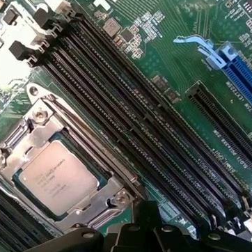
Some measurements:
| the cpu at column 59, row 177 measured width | 3.9 centimeters |
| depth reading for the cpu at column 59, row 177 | 16.9 centimeters |
